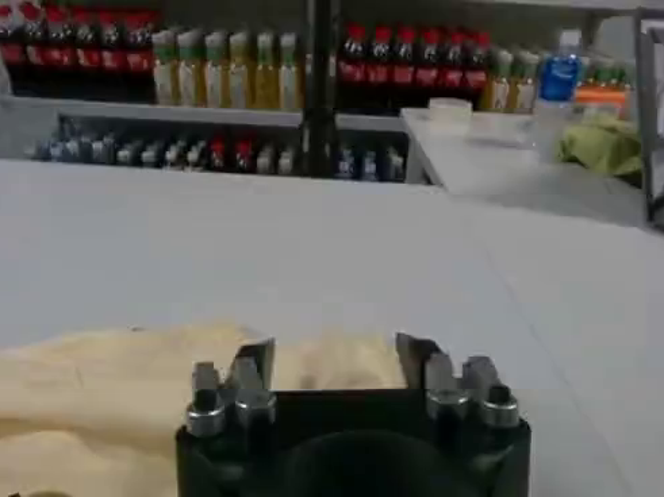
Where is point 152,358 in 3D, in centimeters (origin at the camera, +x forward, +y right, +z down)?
(29.8, -12.1, 7.4)

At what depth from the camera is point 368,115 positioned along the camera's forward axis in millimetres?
1326

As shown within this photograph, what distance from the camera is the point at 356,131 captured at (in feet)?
5.01

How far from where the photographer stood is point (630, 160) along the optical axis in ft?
2.44

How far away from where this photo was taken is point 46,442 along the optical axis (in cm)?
23.6

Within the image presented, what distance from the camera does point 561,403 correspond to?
0.29 meters

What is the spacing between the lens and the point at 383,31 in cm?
128.6

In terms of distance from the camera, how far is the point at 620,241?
1.696 feet

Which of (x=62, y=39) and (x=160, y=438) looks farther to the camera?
(x=62, y=39)

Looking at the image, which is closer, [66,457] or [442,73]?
[66,457]

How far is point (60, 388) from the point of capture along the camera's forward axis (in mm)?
270

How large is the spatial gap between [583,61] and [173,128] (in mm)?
1314

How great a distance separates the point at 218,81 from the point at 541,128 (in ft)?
2.91

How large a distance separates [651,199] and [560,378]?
374mm

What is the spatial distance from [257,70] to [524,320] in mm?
1153

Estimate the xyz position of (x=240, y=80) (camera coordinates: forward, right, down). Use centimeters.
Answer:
(129.1, -26.5, -48.3)

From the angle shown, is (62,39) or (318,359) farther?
(62,39)

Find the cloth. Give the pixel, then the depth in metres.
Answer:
(52, 390), 0.267 metres
